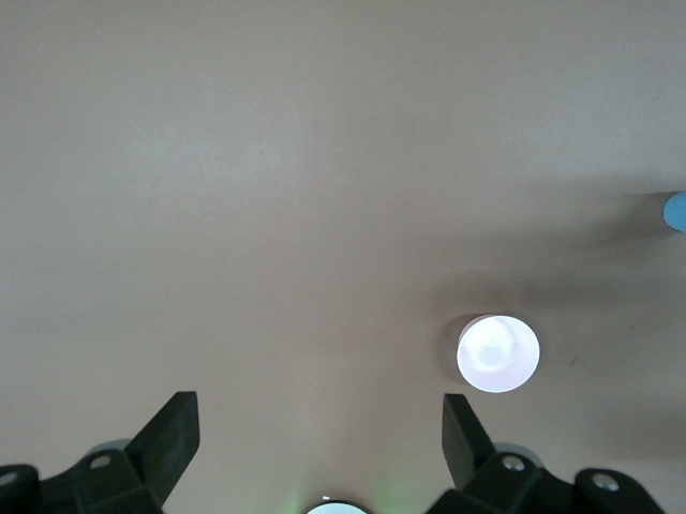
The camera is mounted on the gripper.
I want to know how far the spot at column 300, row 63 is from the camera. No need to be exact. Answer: 58 centimeters
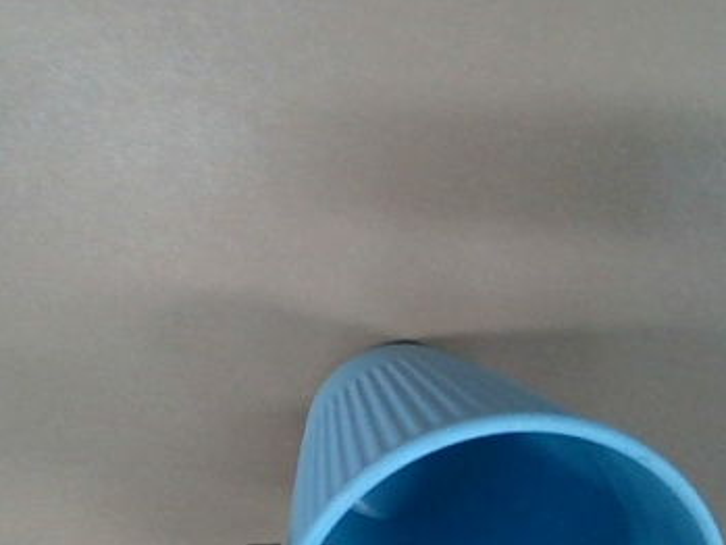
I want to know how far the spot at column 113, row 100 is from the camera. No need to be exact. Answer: 22 centimeters
